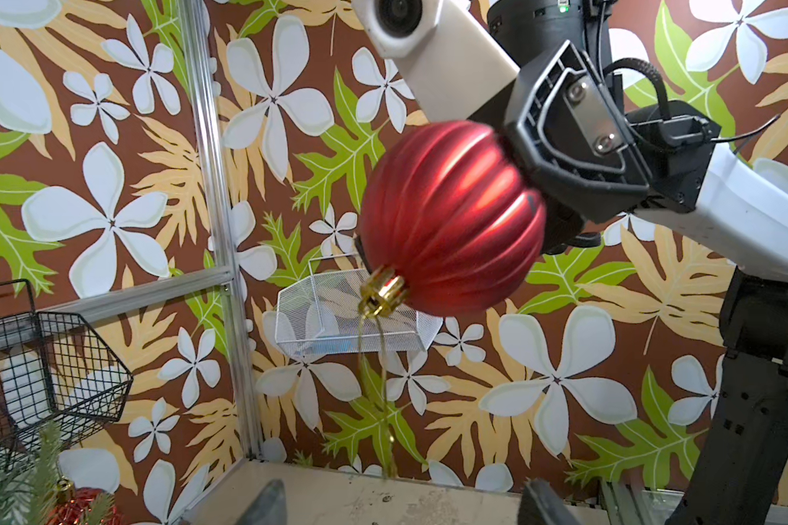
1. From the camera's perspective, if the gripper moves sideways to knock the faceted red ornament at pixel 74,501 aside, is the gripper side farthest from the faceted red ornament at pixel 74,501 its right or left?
right
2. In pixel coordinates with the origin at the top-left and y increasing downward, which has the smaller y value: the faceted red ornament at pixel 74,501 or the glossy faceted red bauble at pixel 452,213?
the glossy faceted red bauble
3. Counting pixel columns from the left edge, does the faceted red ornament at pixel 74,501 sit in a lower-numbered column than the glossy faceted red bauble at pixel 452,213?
yes
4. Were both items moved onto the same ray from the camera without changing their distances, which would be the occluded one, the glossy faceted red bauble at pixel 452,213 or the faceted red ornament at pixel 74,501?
the faceted red ornament
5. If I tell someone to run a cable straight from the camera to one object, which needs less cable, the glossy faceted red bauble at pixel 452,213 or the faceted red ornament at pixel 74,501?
the glossy faceted red bauble
